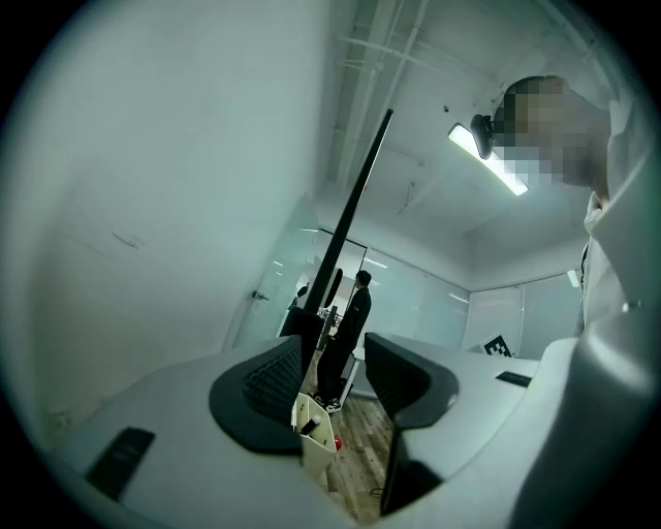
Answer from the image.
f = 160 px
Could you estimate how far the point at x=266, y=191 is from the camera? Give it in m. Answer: Approximately 1.13 m.
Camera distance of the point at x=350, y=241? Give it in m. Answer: Approximately 2.54 m.
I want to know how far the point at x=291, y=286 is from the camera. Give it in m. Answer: Approximately 2.24 m.
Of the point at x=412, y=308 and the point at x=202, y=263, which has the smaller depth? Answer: The point at x=202, y=263.
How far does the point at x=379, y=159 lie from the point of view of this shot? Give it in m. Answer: Approximately 2.14 m.
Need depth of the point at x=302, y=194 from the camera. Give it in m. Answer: Approximately 1.89 m.
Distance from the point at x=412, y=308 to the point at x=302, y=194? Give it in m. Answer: Approximately 2.37 m.
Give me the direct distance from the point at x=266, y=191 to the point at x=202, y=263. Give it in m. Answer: Approximately 0.73 m.
